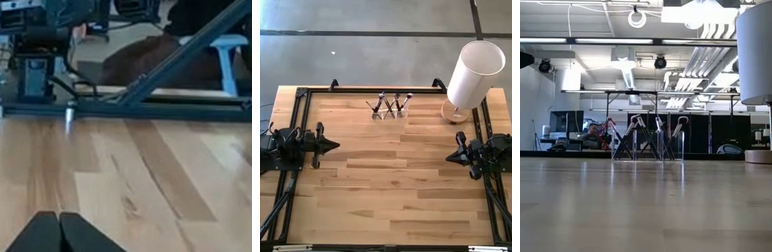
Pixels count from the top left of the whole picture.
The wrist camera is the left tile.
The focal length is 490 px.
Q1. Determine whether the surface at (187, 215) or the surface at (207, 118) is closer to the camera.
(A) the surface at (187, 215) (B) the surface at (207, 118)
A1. (A)

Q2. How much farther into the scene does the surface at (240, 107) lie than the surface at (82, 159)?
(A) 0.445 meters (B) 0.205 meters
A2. (B)

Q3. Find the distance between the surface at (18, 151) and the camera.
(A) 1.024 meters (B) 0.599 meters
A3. (B)

